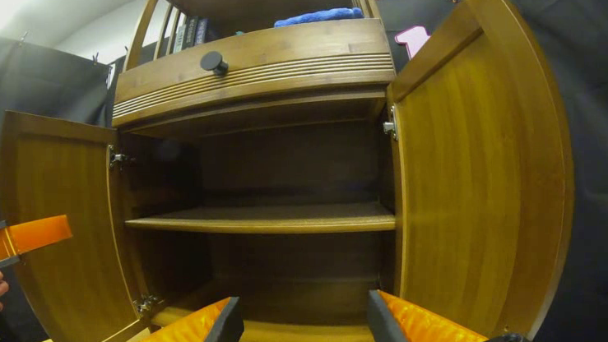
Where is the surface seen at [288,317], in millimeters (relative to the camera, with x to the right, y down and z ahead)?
(-37, 416, 564)

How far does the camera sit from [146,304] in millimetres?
473

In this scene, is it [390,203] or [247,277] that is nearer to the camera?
[390,203]

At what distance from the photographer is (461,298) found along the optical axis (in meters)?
0.173

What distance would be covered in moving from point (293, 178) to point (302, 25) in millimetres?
521

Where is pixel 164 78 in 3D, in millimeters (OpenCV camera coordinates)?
(-277, -217, 448)

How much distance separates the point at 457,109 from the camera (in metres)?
0.190

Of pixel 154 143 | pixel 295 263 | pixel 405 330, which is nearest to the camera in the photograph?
pixel 405 330

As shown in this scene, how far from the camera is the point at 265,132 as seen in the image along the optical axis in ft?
2.697

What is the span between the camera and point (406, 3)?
914 millimetres

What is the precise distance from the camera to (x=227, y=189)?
828 mm

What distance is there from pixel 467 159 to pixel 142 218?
63.3 cm

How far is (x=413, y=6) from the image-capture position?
2.967ft

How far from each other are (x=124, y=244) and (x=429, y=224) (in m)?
0.576

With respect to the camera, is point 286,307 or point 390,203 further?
point 286,307

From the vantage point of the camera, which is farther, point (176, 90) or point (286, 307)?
point (286, 307)

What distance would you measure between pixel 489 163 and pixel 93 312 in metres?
0.648

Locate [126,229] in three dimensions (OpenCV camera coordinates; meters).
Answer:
(-0.390, 0.141, 0.469)

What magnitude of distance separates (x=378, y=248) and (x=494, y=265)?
2.281ft

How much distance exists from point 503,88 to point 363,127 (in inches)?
26.54

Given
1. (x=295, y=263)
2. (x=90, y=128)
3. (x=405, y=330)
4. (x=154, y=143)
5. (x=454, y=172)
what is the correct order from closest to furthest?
(x=405, y=330), (x=454, y=172), (x=90, y=128), (x=154, y=143), (x=295, y=263)

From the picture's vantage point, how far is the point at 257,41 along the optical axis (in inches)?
16.69

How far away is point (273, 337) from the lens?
0.470 meters
